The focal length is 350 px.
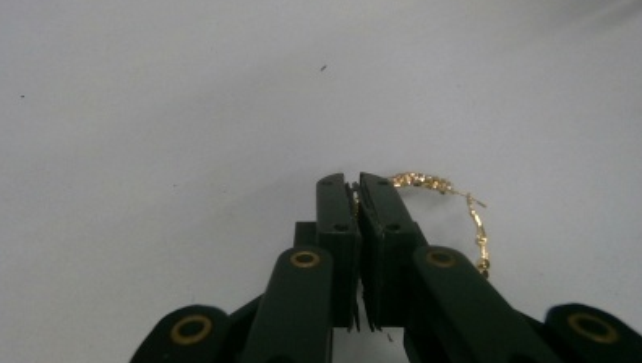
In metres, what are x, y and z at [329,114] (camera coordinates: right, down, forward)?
(0.004, -0.027, 0.141)

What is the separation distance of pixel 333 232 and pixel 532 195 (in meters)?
0.087

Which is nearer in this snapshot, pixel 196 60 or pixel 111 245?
pixel 111 245

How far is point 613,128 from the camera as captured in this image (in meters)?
0.136

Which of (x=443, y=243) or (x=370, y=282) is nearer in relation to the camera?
(x=370, y=282)

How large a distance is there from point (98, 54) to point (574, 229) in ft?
0.668

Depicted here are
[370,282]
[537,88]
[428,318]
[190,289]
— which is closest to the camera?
[428,318]

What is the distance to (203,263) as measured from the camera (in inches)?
4.66

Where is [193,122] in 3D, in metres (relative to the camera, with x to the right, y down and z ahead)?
(-0.051, -0.024, 0.140)

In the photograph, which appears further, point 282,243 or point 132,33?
point 132,33

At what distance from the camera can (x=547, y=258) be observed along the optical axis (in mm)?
117

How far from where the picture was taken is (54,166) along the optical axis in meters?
0.133

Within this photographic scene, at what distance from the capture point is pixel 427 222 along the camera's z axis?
0.123 meters

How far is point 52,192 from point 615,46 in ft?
0.776

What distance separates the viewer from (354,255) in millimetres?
80

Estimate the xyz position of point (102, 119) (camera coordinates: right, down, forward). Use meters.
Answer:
(-0.089, -0.025, 0.141)

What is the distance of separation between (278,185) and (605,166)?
4.77 inches

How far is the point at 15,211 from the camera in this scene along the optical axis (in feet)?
0.415

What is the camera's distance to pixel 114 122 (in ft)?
0.461

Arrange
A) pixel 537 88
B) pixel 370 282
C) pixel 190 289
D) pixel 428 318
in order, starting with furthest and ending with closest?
pixel 537 88 > pixel 190 289 > pixel 370 282 > pixel 428 318

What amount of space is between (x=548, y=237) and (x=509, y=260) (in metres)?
0.017

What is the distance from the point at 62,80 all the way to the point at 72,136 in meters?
0.031

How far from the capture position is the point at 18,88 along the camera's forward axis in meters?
0.148
